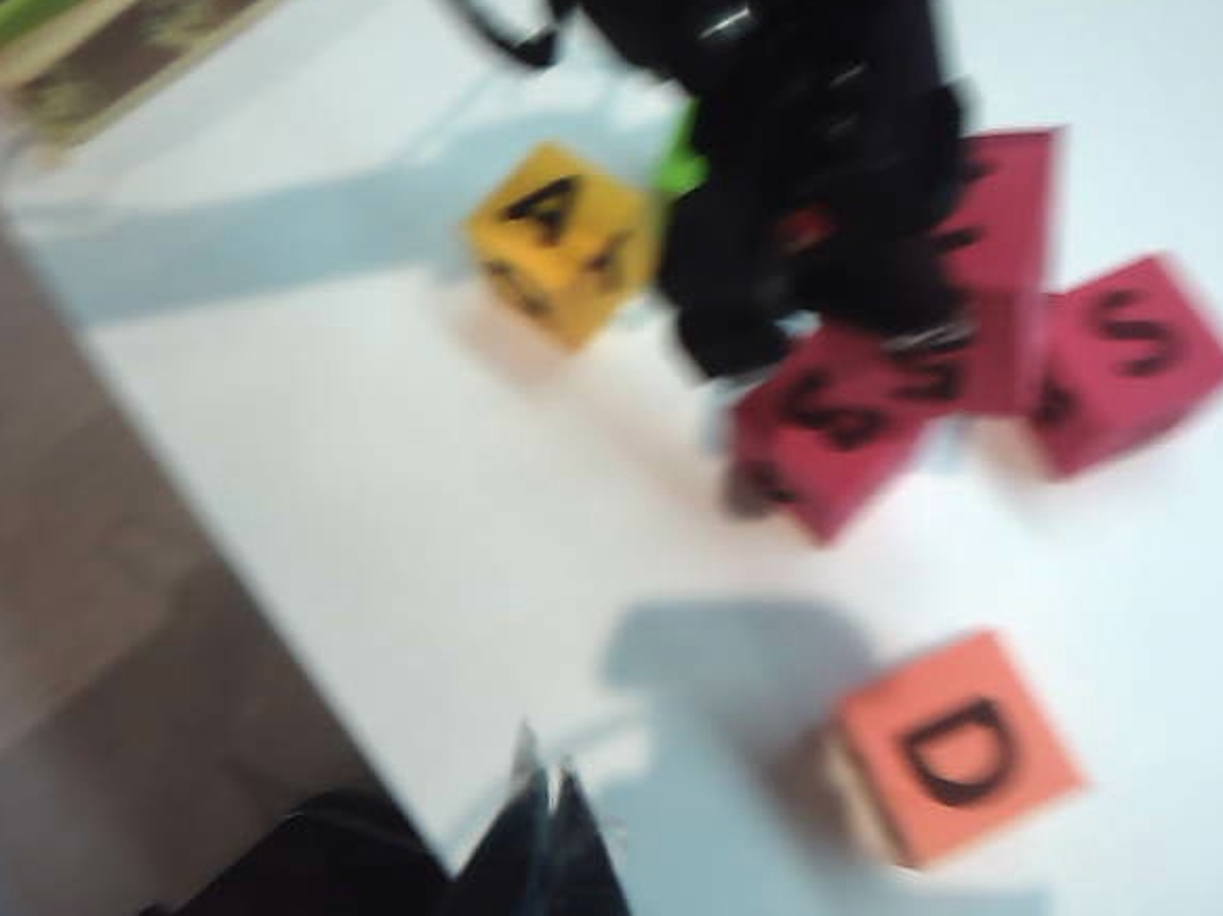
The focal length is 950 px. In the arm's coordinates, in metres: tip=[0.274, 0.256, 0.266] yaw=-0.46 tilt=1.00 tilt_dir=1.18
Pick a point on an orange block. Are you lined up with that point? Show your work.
Orange block: pixel (948, 738)
Going straight down, the gripper lands at: (690, 858)
Offset right in the image ≈ 0.076 m
Offset up in the image ≈ 0.032 m
Image right, in the arm's axes = (cos(yaw), sin(yaw)) = (cos(-0.46), sin(-0.46)) = (0.896, -0.444)
Image up, in the arm's axes = (-sin(yaw), cos(yaw)) = (0.444, 0.896)
Move = offset right · image right + offset up · image up = 0.076 · (0.896, -0.444) + 0.032 · (0.444, 0.896) = (0.082, -0.005) m
New position = tip + move = (0.274, 0.256) + (0.082, -0.005) = (0.356, 0.251) m
Length of the move = √(0.082² + (-0.005)²) = 0.082 m
Lined up (within 0.02 m)? 0.082 ≥ 0.02, so no
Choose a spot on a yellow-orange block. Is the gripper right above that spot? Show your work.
Yellow-orange block: pixel (565, 236)
Going straight down, the gripper lands at: (690, 858)
Offset right in the image ≈ -0.042 m
Offset up in the image ≈ 0.205 m
Image right, in the arm's axes = (cos(yaw), sin(yaw)) = (cos(-0.46), sin(-0.46)) = (0.896, -0.444)
Image up, in the arm's axes = (-sin(yaw), cos(yaw)) = (0.444, 0.896)
Move = offset right · image right + offset up · image up = -0.042 · (0.896, -0.444) + 0.205 · (0.444, 0.896) = (0.053, 0.202) m
New position = tip + move = (0.274, 0.256) + (0.053, 0.202) = (0.327, 0.458) m
Length of the move = √(0.053² + 0.202²) = 0.209 m
Lined up (within 0.02 m)? 0.209 ≥ 0.02, so no
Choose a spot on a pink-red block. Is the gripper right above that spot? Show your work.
Pink-red block: pixel (1139, 359)
Going straight down, the gripper lands at: (690, 858)
Offset right in the image ≈ 0.146 m
Offset up in the image ≈ 0.147 m
Image right, in the arm's axes = (cos(yaw), sin(yaw)) = (cos(-0.46), sin(-0.46)) = (0.896, -0.444)
Image up, in the arm's axes = (-sin(yaw), cos(yaw)) = (0.444, 0.896)
Move = offset right · image right + offset up · image up = 0.146 · (0.896, -0.444) + 0.147 · (0.444, 0.896) = (0.196, 0.067) m
New position = tip + move = (0.274, 0.256) + (0.196, 0.067) = (0.470, 0.323) m
Length of the move = √(0.196² + 0.067²) = 0.207 m
Lined up (within 0.02 m)? 0.207 ≥ 0.02, so no
